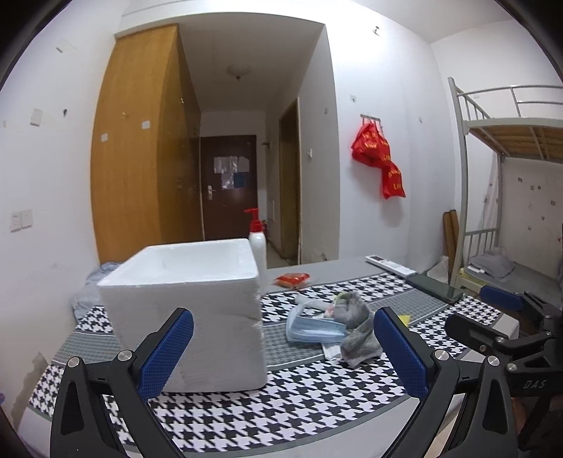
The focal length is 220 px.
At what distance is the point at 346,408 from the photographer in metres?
0.20

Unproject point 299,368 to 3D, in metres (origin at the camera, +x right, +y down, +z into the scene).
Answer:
(0.023, 0.176, 0.274)

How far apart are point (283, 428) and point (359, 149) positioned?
5.086 ft

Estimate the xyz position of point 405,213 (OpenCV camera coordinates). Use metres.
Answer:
(1.090, -0.284, 1.694)

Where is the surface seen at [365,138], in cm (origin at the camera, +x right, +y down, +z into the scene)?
(59.4, -77.3, 135.1)

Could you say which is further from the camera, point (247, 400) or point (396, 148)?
point (396, 148)

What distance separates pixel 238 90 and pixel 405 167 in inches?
102.46

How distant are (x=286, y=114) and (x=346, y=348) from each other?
2793 millimetres

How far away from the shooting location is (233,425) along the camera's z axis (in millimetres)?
176

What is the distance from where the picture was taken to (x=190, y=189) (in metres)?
2.66

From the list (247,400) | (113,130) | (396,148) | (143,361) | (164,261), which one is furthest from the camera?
(396,148)

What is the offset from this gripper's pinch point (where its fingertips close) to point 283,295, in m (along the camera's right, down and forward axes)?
(0.002, 0.083, 0.369)

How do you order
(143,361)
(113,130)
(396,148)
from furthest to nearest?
(396,148) > (113,130) > (143,361)

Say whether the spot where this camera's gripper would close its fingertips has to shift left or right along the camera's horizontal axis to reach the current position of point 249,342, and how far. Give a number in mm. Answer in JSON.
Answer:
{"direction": "left", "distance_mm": 36}

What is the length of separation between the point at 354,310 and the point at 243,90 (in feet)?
11.29

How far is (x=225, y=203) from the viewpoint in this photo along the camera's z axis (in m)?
3.82

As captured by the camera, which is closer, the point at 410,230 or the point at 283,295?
the point at 283,295

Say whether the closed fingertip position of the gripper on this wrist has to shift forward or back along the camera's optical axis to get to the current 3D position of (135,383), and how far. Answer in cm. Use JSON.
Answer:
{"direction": "back", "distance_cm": 7.6}

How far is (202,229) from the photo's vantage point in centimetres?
380.2

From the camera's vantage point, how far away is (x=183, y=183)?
215.7 centimetres

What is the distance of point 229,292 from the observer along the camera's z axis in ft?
0.64

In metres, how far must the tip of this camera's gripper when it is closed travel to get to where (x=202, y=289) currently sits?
0.09

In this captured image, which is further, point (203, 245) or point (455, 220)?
point (455, 220)

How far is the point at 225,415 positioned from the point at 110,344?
26.9 centimetres

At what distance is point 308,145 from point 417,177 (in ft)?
3.53

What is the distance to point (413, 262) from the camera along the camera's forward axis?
1.86m

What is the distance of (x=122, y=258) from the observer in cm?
128.4
